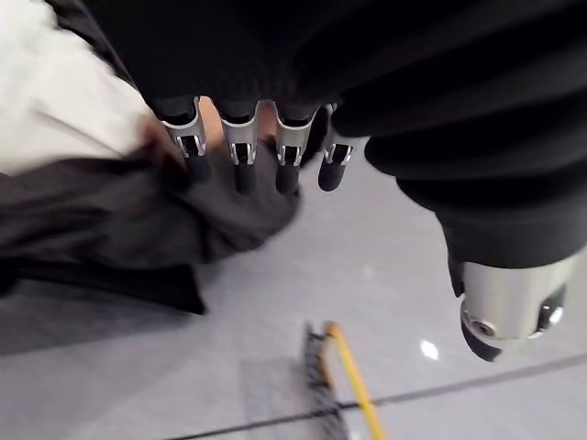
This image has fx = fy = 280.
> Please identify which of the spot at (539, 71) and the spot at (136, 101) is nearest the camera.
the spot at (539, 71)
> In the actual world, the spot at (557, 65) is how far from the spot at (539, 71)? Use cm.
They're about 0.3cm apart.
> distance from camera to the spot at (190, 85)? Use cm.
10.2cm from the camera.
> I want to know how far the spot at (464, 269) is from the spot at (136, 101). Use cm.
Estimated: 34.6cm.
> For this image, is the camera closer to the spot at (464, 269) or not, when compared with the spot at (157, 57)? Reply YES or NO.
NO.
